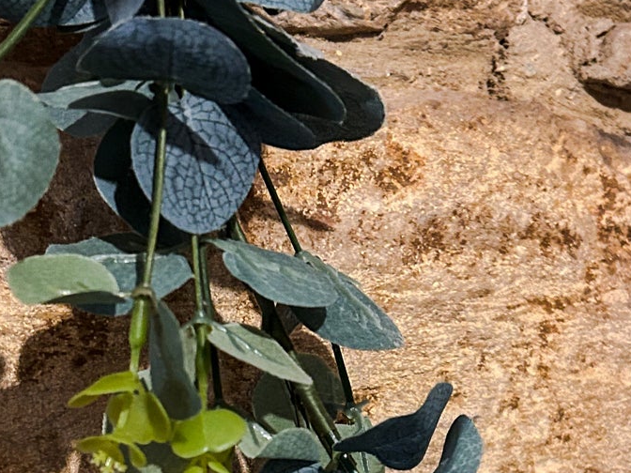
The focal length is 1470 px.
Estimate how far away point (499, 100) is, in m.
0.574
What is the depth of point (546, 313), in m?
0.572
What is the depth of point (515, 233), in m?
0.562
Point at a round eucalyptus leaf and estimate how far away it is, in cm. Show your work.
Location: (170, 57)
Opposite edges: (89, 43), (248, 68)
Apparent size = sqrt((248 - 89)**2 + (68 - 43)**2) = 161 px
Actual size ~ 4.3 cm
Distance = focal length * actual size / apparent size = 1470 * 4.3 / 161 = 39.3 cm
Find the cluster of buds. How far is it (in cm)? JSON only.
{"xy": [183, 457], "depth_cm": 40.0}
